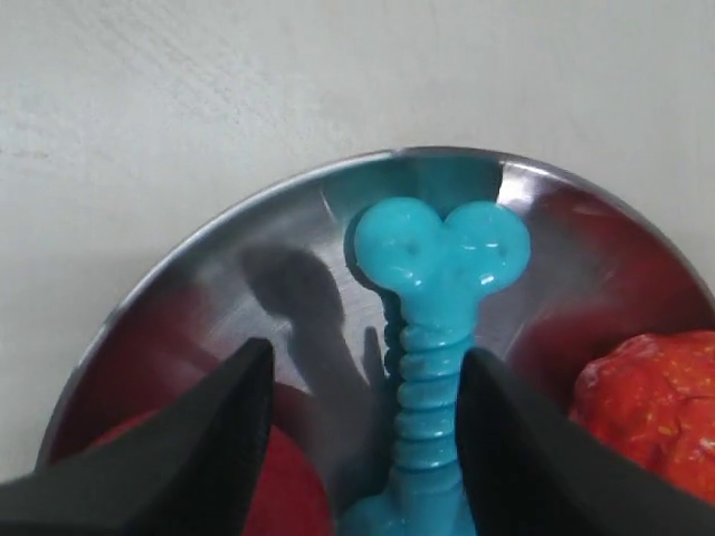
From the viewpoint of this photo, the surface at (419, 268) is 17.3 cm away.
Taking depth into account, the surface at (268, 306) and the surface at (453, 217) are 6.9 cm apart.
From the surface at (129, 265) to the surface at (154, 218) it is 1.7 cm.
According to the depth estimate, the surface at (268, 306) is 18.6 cm from the camera.
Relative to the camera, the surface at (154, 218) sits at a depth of 17.9 cm.
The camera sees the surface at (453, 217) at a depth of 18.3 cm.
